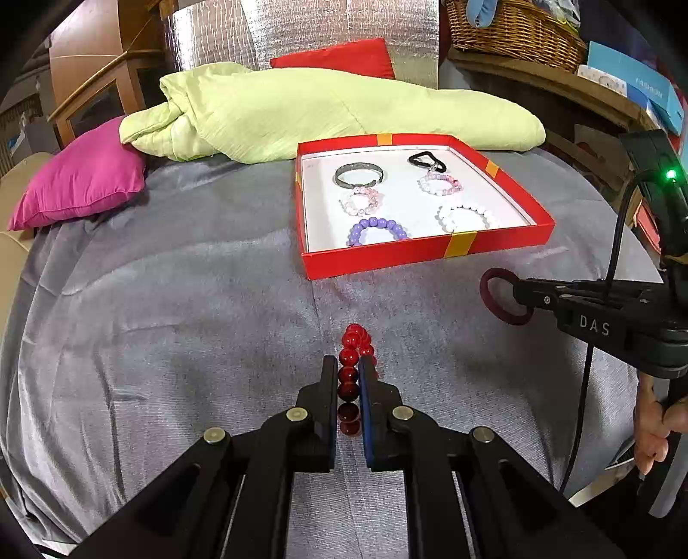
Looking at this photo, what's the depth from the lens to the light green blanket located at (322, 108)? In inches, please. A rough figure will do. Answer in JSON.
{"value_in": 14}

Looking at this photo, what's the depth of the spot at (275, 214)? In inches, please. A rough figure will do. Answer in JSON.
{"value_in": 12}

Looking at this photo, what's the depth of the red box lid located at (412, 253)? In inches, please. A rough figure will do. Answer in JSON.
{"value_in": 8}

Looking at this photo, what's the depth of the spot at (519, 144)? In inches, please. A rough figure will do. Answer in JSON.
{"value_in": 15}

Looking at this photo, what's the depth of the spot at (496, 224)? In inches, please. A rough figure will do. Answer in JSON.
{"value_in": 9}

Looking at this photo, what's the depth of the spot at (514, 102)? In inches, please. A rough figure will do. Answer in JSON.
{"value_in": 28}

